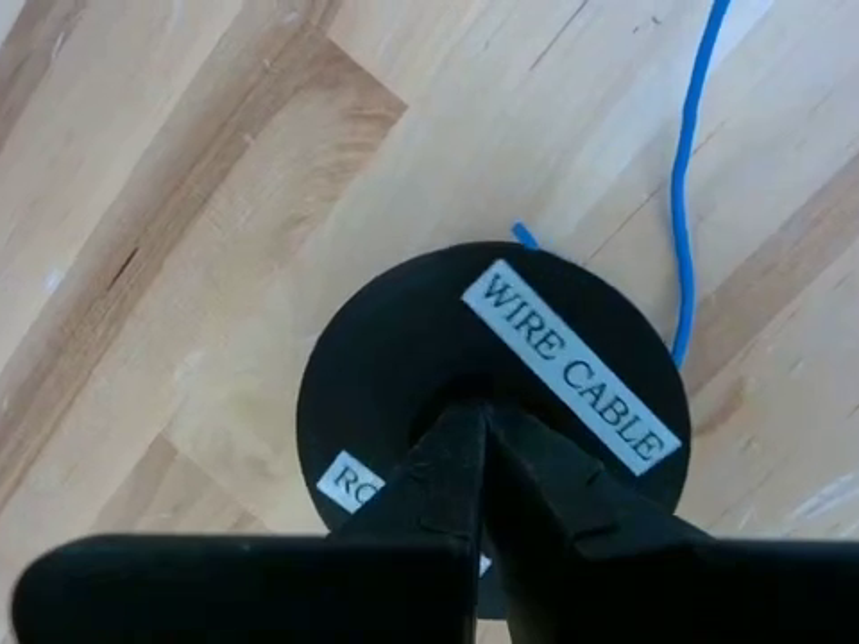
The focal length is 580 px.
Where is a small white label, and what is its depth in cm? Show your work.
Position in the image: (500, 296)
Endpoints: (481, 278), (659, 459)
Apparent size = sqrt((659 - 481)^2 + (459 - 278)^2) = 254 px
True size ≈ 5.1 cm
Distance from the camera = focal length * true size / apparent size = 580 * 5.1 / 254 = 11.6 cm
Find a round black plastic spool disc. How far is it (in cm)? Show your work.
Position in the image: (408, 355)
Endpoints: (301, 391), (675, 370)
Apparent size = sqrt((675 - 301)^2 + (391 - 370)^2) = 375 px
True size ≈ 7.7 cm
Distance from the camera = focal length * true size / apparent size = 580 * 7.7 / 375 = 11.9 cm
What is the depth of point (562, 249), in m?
0.122
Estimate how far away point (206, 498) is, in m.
0.138
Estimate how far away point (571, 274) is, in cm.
11.6
